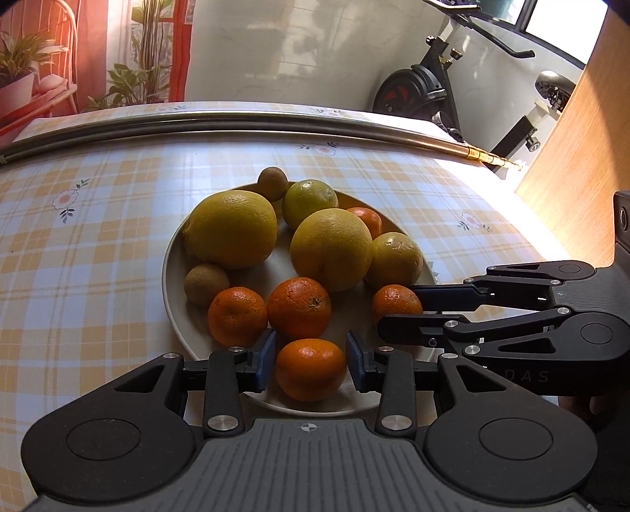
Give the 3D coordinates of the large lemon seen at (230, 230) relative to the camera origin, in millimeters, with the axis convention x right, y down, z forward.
[-49, -22, 176]
